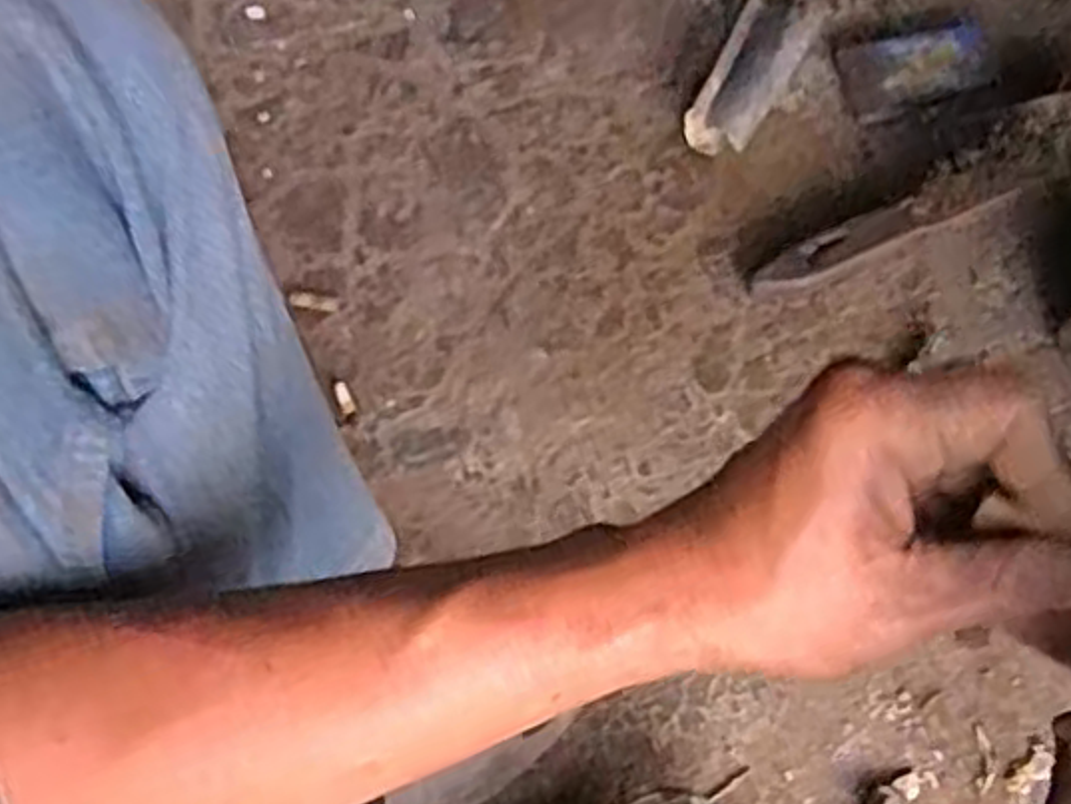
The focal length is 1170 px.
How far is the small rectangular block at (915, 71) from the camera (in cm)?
81.3
